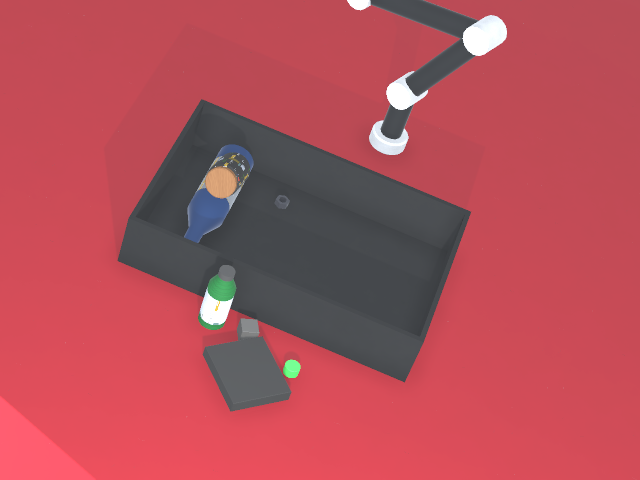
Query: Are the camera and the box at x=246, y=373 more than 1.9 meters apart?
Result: yes
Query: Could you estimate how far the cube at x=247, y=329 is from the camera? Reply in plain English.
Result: The estimated depth of the cube at x=247, y=329 from the camera is 3.07 meters.
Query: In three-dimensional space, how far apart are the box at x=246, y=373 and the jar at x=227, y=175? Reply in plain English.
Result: Measured point to point, the box at x=246, y=373 and the jar at x=227, y=175 are 0.40 meters apart.
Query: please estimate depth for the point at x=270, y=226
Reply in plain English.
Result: Judging by eye, the point at x=270, y=226 is 3.32 meters from the camera.
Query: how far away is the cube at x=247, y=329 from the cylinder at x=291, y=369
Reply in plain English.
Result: The distance of the cylinder at x=291, y=369 from the cube at x=247, y=329 is about 0.11 meters.
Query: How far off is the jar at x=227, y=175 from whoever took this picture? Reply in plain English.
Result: From where the picture was taken, the jar at x=227, y=175 is about 3.14 meters away.
